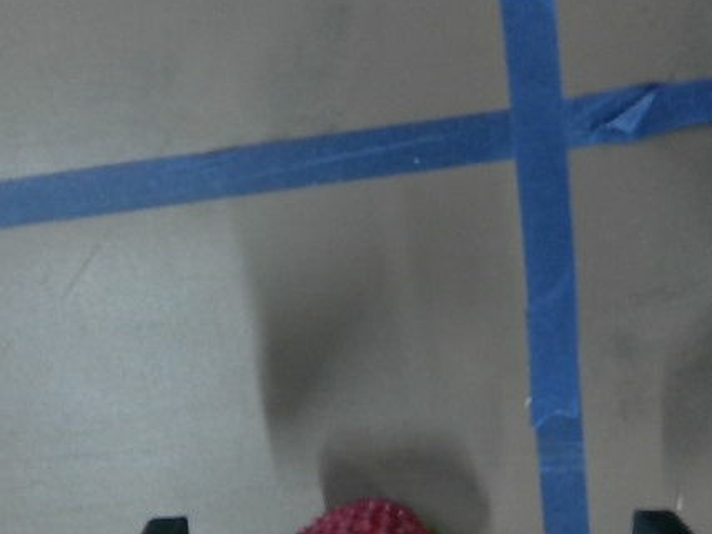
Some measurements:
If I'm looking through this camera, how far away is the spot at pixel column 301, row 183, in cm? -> 15.5 cm
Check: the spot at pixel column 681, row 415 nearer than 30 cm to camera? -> yes
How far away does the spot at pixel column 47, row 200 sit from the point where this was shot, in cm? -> 15.8 cm
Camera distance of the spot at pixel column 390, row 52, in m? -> 0.147 m
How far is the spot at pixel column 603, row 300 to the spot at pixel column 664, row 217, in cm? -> 2.0 cm
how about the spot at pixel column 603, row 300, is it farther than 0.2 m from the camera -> no
